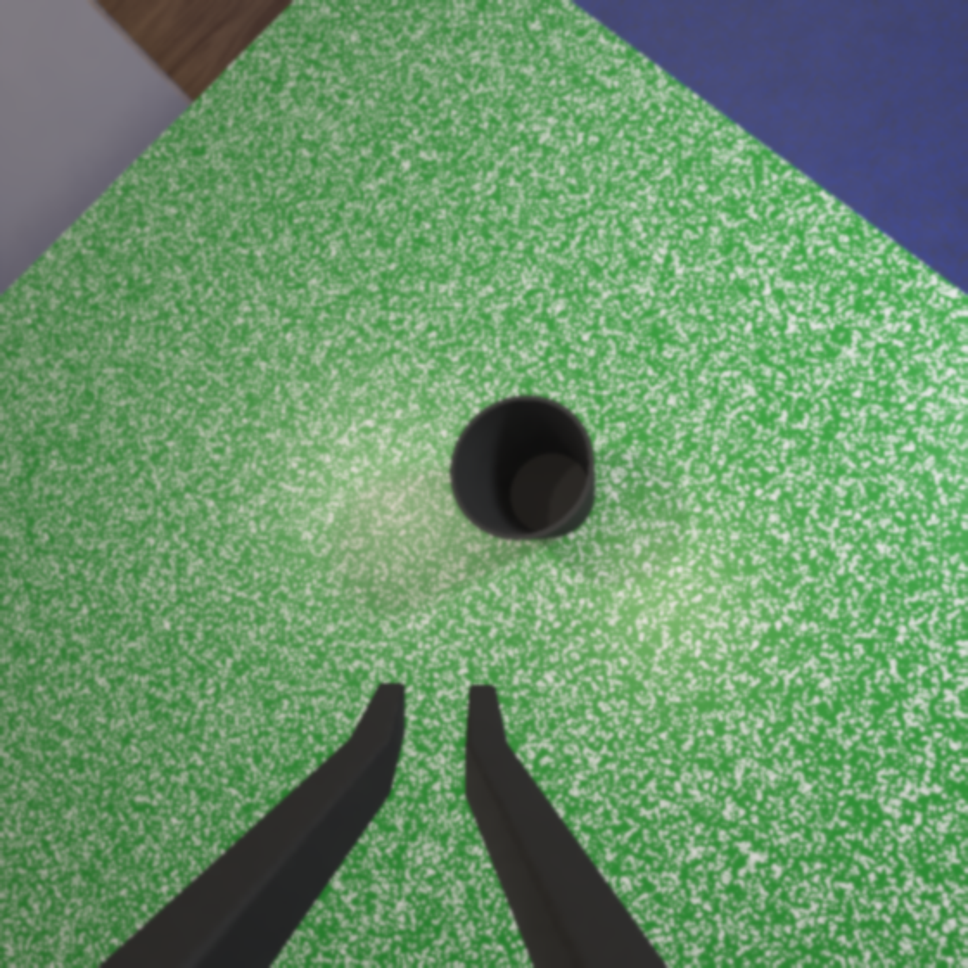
aim check on the cup at (524, 469), tolerance 20 mm
(Y/N) Answer: N
aim check on point (524, 602), tolerance 40 mm
(Y/N) Answer: N
How far is point (873, 790) laterally from where the fingertips are? No need to be exact. Answer: Right 217 mm
Along the viewing direction, how far away is the cup at (524, 469)? No need to be exact. Answer: 486 mm
Determine how far the end effector tips are from point (604, 806). No need to be exact. Answer: 319 mm
